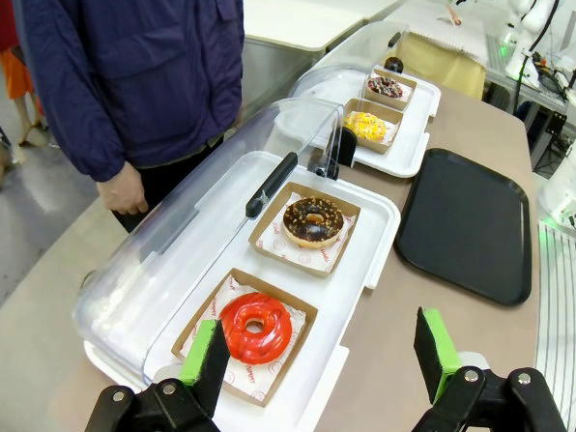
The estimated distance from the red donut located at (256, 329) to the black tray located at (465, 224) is 42.4 cm.
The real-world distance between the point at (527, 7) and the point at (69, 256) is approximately 234.3 cm.
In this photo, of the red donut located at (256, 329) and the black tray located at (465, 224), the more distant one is the black tray.
